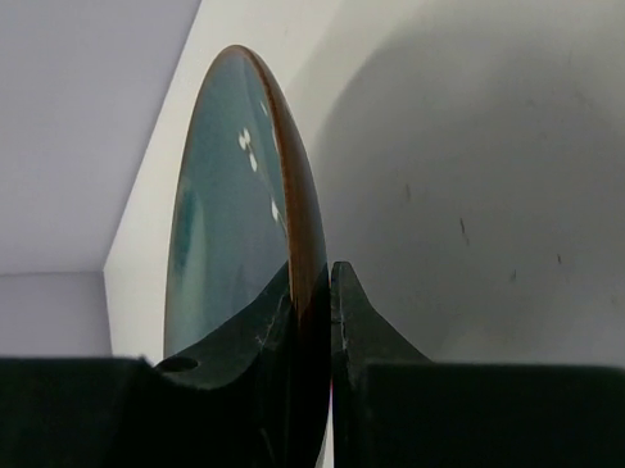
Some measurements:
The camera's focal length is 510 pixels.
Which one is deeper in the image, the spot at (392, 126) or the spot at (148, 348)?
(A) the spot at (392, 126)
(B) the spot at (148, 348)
B
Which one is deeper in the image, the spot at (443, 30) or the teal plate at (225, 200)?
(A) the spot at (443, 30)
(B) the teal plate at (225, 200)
B
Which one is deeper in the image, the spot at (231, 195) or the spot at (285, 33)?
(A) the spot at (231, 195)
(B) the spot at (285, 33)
B
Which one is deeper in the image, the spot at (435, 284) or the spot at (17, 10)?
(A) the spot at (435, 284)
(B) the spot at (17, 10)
B
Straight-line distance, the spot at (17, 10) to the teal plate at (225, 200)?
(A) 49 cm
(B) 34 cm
B
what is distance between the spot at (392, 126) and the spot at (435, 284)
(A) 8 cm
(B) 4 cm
A
